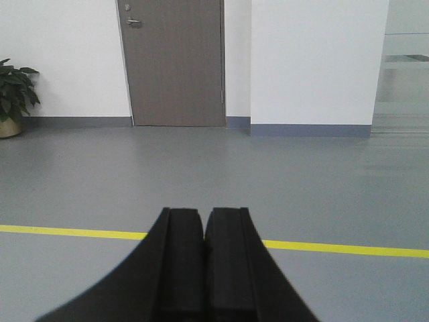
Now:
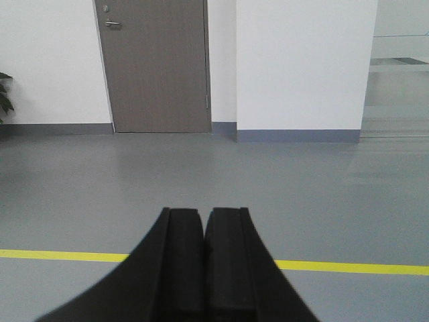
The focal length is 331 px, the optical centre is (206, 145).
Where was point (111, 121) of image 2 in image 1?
[130, 115]
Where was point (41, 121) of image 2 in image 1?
[65, 114]
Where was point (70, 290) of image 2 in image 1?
[96, 261]
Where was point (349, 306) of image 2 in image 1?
[351, 282]
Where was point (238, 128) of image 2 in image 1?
[252, 122]
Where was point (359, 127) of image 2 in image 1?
[370, 123]
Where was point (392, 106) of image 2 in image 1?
[404, 103]
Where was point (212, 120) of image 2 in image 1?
[227, 114]
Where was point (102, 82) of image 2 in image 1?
[122, 78]
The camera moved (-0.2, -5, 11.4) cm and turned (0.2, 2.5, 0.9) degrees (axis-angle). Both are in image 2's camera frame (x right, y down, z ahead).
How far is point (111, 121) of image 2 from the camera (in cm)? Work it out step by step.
In image 1: (130, 115)
Lens distortion: small
Without the rotation = (130, 115) rotated by (-0.2, -2.5, -0.9) degrees = (114, 117)
Parallax in y = 117 - 121 = -4 px, too small to triangulate
Estimated depth ~ 305.5 cm
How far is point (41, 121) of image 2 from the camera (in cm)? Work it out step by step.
In image 1: (65, 114)
Lens distortion: small
Without the rotation = (65, 114) rotated by (-0.2, -2.5, -0.9) degrees = (47, 117)
Parallax in x = 47 - 41 = 6 px, too small to triangulate
Estimated depth ~ 311.6 cm
